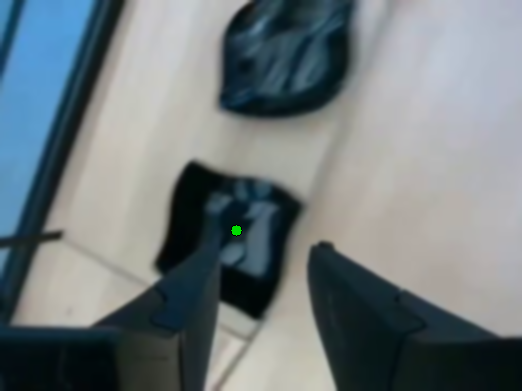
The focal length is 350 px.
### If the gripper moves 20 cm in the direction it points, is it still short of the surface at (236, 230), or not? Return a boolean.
False

